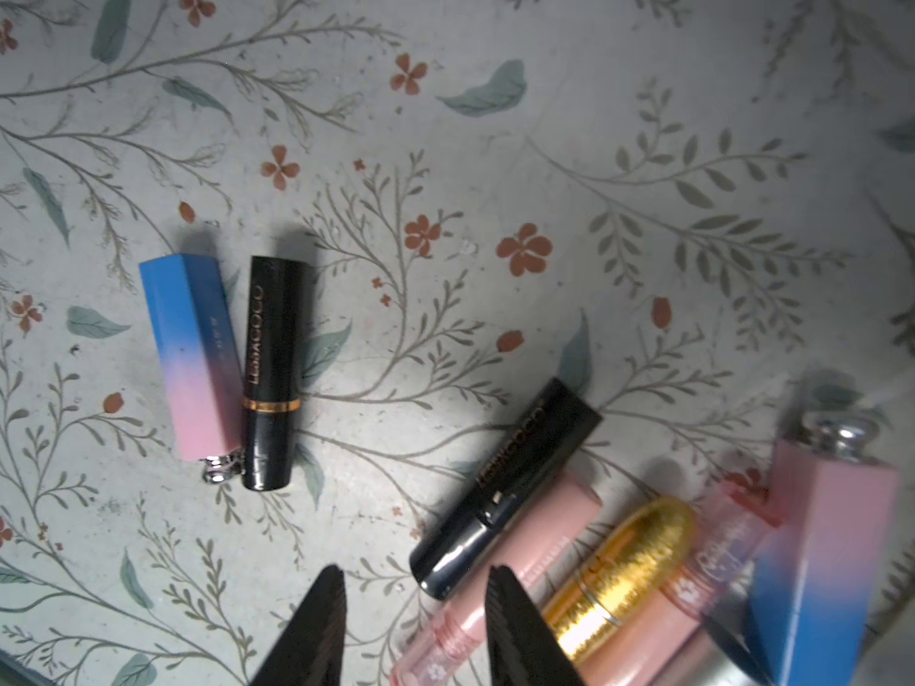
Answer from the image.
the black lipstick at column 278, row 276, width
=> The black lipstick at column 278, row 276 is approximately 19 millimetres in width.
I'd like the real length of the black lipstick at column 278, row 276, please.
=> The estimated length of the black lipstick at column 278, row 276 is 76 millimetres.
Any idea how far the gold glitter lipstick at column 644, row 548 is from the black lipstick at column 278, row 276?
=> The Euclidean distance from the gold glitter lipstick at column 644, row 548 to the black lipstick at column 278, row 276 measures 144 millimetres.
